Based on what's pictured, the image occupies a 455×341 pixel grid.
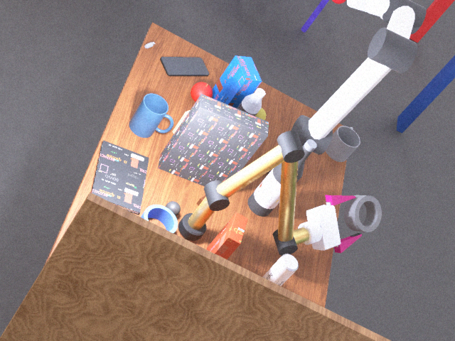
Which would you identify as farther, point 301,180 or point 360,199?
point 301,180

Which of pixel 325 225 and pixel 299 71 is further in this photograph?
pixel 299 71

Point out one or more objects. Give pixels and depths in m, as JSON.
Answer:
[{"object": "mug", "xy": [343, 143], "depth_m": 2.929}]

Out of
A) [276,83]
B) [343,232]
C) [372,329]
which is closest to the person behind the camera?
[372,329]

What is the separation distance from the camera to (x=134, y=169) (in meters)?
2.54

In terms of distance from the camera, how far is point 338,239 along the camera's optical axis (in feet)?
8.58

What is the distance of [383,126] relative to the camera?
14.159 feet

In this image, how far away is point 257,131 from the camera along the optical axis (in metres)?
2.46

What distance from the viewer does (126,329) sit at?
7.105 feet

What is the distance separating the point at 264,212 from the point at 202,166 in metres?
0.23

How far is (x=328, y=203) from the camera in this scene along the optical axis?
2625 millimetres

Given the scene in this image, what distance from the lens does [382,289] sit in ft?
11.97

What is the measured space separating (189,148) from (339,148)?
624mm

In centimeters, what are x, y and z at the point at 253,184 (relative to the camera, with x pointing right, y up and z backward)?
(7.7, -4.1, -273.7)

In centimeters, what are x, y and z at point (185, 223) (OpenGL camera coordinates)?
(-11.1, -14.2, -247.2)

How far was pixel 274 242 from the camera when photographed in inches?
103.66

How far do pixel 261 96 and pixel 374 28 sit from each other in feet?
7.32

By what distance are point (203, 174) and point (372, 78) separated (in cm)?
54.1
